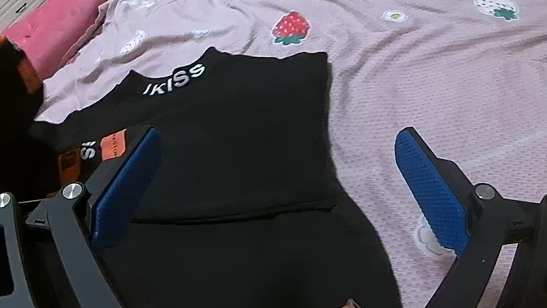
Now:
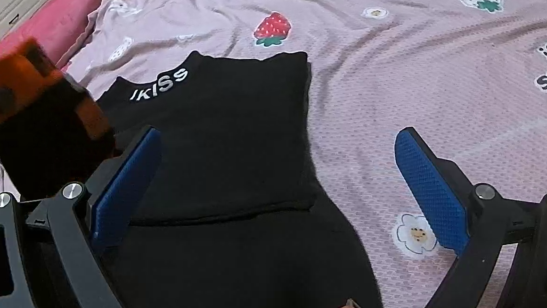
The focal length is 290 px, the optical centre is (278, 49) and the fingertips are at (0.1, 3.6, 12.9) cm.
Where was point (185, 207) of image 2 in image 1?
[200, 206]
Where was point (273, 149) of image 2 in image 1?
[293, 149]
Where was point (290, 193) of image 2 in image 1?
[310, 193]
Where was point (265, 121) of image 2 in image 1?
[286, 121]
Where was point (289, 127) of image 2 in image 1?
[308, 127]
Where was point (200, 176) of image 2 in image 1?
[217, 174]
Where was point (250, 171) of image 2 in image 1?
[270, 170]
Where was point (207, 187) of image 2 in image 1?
[223, 185]
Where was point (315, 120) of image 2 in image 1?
[336, 121]
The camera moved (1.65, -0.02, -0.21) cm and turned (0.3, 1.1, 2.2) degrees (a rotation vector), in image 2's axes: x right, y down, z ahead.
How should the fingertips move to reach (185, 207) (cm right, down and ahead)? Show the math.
Match in image 1: (200, 206)
Lens distortion: too large to triangulate
Estimated depth ~ 20.6 cm
Right of the camera ~ -7.7 cm
Down from the camera ~ 13.1 cm
From the fingertips = (right, down, depth) - fingertips = (-7.7, 13.1, 20.6) - (0.1, 3.6, 12.9) = (-7.8, 9.5, 7.7) cm
Between the fingers? no
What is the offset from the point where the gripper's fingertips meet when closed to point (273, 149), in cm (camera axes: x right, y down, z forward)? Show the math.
Match in image 1: (293, 149)
Lens distortion: too large to triangulate
Estimated depth ~ 23.1 cm
Right of the camera ~ -0.5 cm
Down from the camera ~ 8.3 cm
From the fingertips = (right, down, depth) - fingertips = (-0.5, 8.3, 23.1) - (0.1, 3.6, 12.9) = (-0.6, 4.7, 10.2) cm
Between the fingers? no
